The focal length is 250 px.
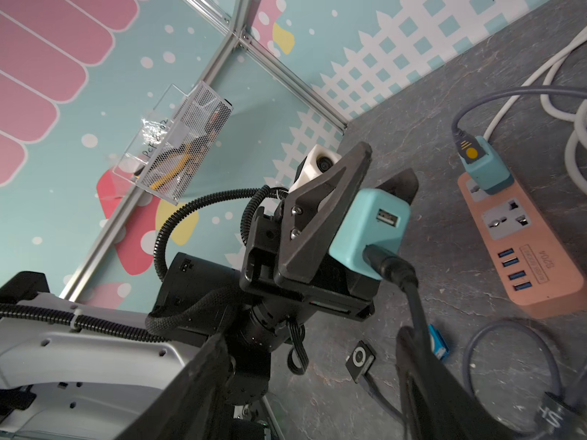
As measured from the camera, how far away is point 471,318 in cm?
24.6

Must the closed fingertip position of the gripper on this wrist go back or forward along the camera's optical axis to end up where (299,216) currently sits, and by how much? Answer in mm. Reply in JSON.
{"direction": "forward", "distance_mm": 67}

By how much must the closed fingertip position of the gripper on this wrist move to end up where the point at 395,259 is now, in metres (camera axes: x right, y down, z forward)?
(0.039, -0.032, 0.011)

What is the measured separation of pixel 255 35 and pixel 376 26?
35.8cm

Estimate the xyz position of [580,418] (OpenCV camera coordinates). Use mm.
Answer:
(193, 124, 157)

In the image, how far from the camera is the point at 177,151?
0.533 meters

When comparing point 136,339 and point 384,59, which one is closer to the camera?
point 136,339

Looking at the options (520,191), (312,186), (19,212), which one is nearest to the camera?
(312,186)

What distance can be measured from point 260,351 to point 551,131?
0.380 meters

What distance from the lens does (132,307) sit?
629mm

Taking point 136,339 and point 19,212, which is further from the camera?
point 19,212

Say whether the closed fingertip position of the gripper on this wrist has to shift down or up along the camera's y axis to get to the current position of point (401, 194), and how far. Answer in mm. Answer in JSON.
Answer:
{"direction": "up", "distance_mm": 62}

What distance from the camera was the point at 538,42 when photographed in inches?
12.52

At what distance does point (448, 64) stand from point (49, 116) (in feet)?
2.830

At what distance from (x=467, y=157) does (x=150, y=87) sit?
0.725 m

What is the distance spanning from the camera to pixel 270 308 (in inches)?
7.62

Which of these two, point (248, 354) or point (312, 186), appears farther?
point (248, 354)

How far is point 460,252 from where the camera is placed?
0.286 metres

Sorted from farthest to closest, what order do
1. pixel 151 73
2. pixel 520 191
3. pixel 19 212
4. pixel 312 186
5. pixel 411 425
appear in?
1. pixel 151 73
2. pixel 19 212
3. pixel 520 191
4. pixel 312 186
5. pixel 411 425

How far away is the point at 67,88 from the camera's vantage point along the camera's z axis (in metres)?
0.584

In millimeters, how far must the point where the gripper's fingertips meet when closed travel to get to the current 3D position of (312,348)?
386

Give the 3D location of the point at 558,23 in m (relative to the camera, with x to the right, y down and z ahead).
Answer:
(0.359, -0.248, 0.304)

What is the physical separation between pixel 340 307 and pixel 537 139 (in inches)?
11.90

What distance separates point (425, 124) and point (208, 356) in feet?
1.660

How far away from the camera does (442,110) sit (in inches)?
16.83

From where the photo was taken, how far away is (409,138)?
1.550ft

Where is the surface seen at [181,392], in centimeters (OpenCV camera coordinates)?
(-3.0, 4.4, 7.0)
